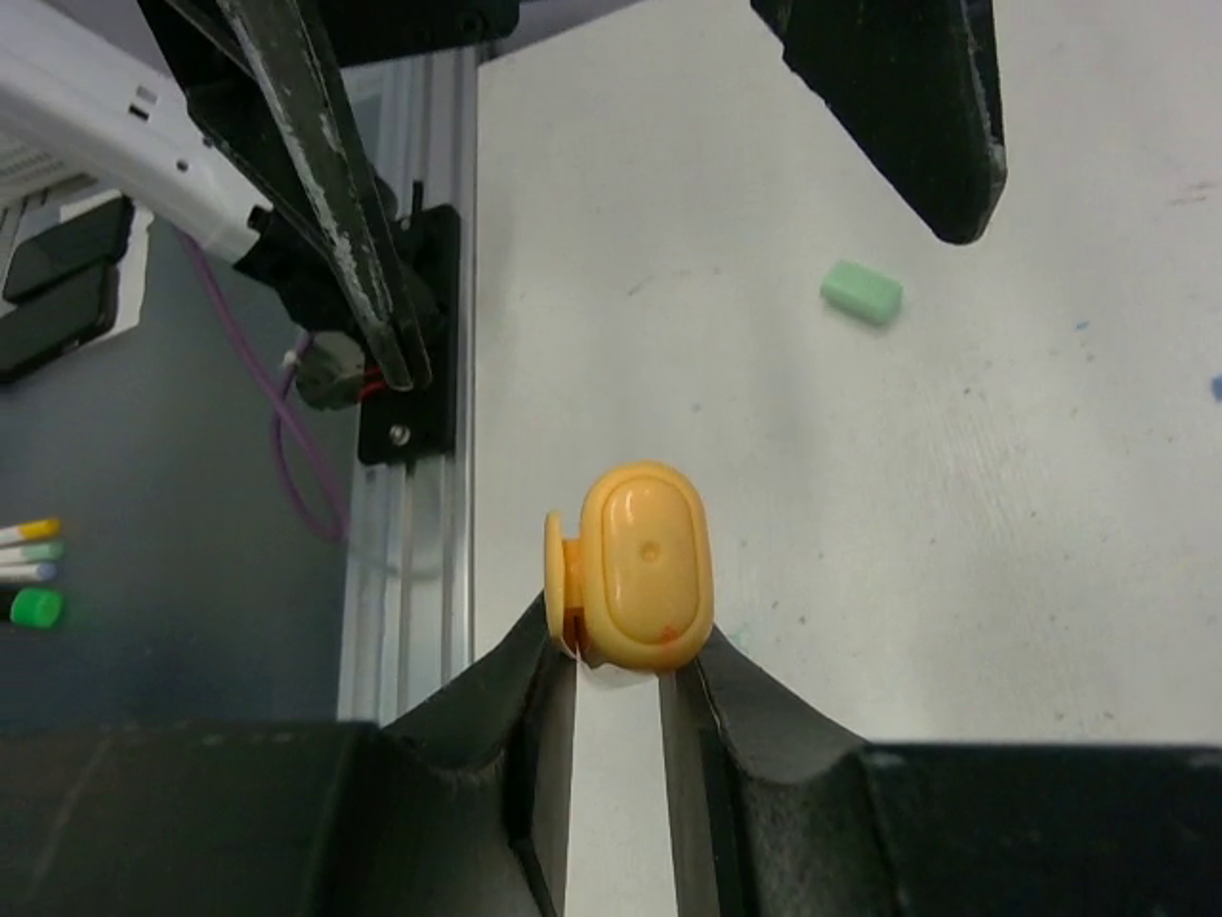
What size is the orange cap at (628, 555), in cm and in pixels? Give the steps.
Physical span ≈ 2.1 cm
Edges: (628, 467), (628, 667)
Span in the image = 667 - 467 = 200 px
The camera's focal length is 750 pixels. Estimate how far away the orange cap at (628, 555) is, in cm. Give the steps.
Depth = focal length · physical span / span in the image = 750 · 2.1 / 200 = 7.9 cm
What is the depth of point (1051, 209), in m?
0.40
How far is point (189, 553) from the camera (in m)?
0.54
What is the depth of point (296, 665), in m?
0.47
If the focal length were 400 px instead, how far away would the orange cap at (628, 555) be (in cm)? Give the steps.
Depth = focal length · physical span / span in the image = 400 · 2.1 / 200 = 4.2 cm
